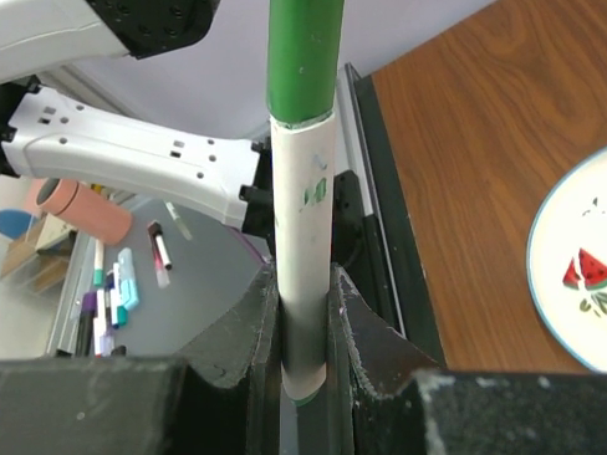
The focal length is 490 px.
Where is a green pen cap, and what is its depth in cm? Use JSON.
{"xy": [307, 27], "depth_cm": 7.8}
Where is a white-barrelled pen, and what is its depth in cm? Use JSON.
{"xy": [305, 221], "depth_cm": 10.0}
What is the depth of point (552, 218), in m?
0.387
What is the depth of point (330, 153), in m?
0.094
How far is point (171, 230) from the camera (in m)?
0.728
